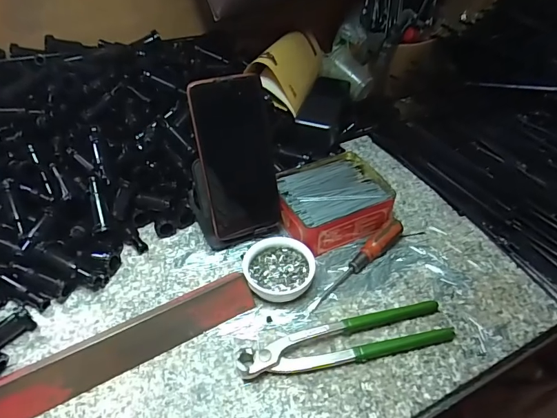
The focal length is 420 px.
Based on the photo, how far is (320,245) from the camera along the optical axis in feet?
1.51

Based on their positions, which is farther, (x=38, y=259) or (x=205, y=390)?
(x=38, y=259)

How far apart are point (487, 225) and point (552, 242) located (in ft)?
0.22

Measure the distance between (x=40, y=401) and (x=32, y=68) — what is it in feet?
1.32

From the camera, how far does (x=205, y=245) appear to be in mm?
485

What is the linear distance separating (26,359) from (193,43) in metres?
0.50

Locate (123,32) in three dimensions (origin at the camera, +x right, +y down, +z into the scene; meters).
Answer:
(-0.235, -0.268, 0.634)

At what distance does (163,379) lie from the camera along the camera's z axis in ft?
1.21

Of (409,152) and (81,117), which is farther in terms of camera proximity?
(409,152)

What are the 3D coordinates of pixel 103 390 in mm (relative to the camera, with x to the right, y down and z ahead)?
(-152, 157, 363)

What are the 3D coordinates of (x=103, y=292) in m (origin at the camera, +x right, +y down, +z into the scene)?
(-0.183, 0.087, 0.438)

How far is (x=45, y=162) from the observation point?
0.49m

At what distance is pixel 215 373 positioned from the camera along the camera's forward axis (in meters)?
0.37

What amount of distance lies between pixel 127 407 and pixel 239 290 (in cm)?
14.0

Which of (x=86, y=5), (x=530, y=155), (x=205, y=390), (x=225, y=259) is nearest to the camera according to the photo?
(x=205, y=390)

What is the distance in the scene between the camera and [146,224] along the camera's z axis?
50.5cm

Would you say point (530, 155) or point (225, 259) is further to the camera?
point (530, 155)

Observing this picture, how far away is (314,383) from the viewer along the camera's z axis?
1.203ft

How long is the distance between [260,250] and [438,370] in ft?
0.67

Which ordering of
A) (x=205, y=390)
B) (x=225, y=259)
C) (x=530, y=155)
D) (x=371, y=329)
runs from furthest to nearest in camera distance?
(x=530, y=155) > (x=225, y=259) > (x=371, y=329) > (x=205, y=390)

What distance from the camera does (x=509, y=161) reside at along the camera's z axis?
1.721 ft

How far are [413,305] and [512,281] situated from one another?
120 millimetres

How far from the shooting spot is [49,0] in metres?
0.56
